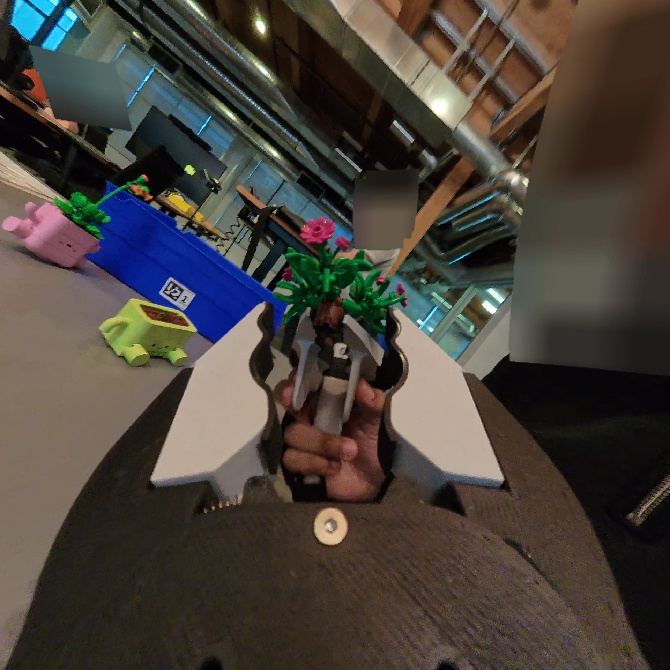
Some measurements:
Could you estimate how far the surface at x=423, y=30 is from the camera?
Roughly 255.0 cm from the viewpoint.
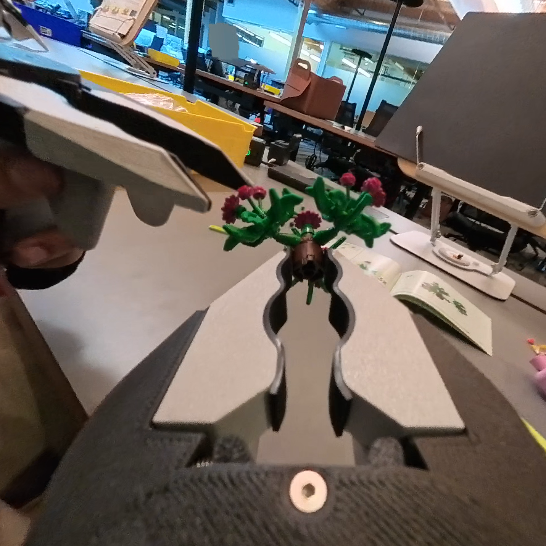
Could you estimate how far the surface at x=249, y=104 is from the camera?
Roughly 257.3 cm from the viewpoint.
